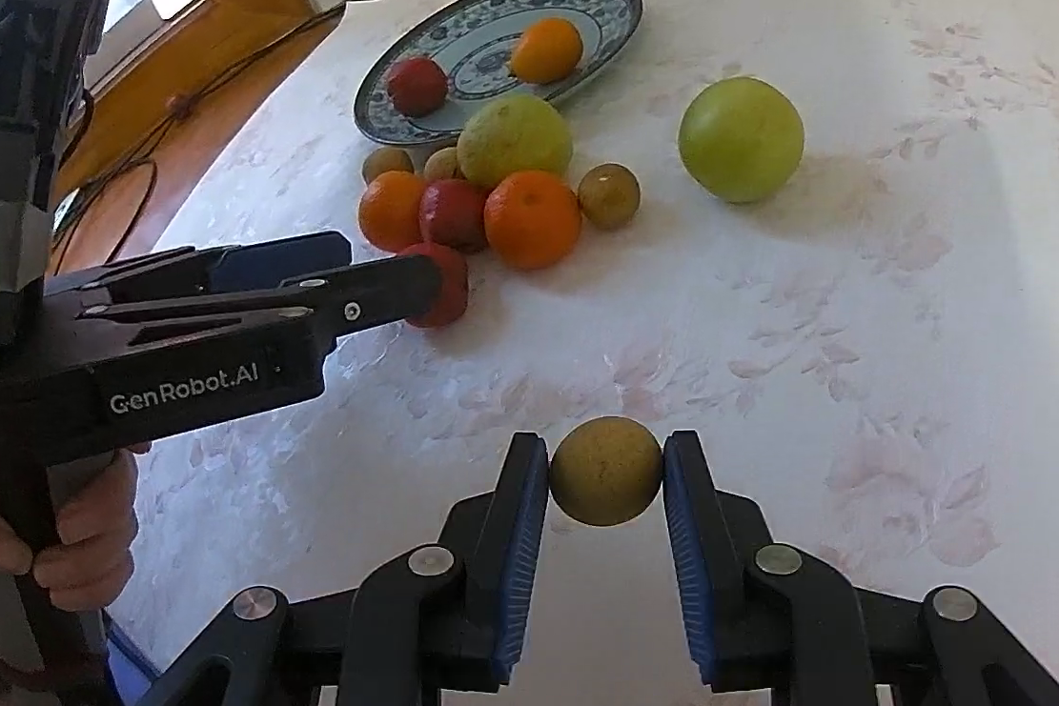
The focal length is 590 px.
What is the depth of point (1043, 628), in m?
0.105
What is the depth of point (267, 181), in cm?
33.6
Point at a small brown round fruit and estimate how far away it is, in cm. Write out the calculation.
Pixel: (605, 472)
Endpoints: (606, 416), (606, 526)
Apparent size = 526 − 416 = 110 px
Actual size ≈ 2.2 cm
Distance from the camera = focal length × actual size ÷ apparent size = 590 × 2.2 ÷ 110 = 11.8 cm
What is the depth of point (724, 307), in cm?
19.4
